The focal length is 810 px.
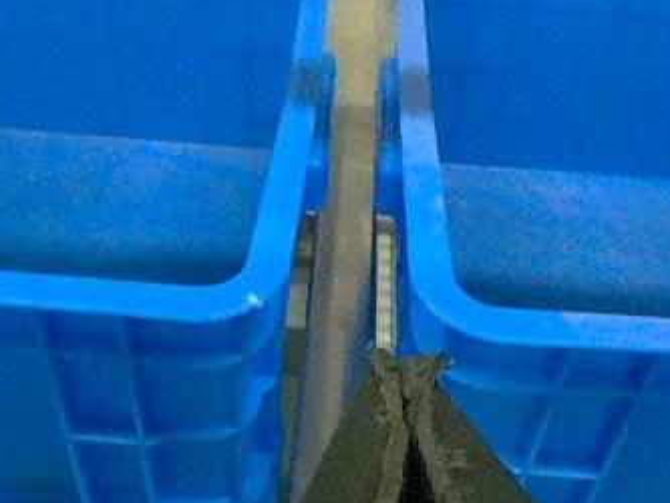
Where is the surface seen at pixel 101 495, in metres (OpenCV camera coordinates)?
(-0.097, 0.101, 0.336)

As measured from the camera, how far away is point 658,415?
0.918ft

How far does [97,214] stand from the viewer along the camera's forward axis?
52.5cm

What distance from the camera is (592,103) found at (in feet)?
1.779

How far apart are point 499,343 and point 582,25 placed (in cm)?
32.3

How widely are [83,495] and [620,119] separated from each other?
16.33 inches

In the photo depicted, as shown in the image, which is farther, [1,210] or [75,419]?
[1,210]

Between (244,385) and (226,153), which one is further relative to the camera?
(226,153)

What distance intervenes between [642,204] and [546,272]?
0.105 m

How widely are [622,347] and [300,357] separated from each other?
214mm

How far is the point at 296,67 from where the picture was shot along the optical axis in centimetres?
38.0

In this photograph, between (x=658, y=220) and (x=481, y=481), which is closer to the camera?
(x=481, y=481)

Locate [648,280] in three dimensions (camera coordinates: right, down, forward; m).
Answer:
(0.198, 0.018, 0.517)

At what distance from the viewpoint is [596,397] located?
274mm

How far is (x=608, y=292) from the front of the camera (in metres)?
0.508

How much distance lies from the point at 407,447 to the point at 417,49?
0.339m

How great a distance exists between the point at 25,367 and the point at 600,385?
19.6 centimetres

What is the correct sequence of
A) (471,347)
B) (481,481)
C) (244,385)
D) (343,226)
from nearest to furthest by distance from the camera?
(481,481), (471,347), (244,385), (343,226)

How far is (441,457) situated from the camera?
81 mm

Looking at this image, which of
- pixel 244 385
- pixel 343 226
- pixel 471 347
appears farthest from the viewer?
pixel 343 226

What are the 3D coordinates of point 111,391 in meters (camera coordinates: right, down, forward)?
(-0.080, 0.050, 0.290)

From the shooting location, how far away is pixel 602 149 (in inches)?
22.36

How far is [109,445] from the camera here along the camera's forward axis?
0.312 meters
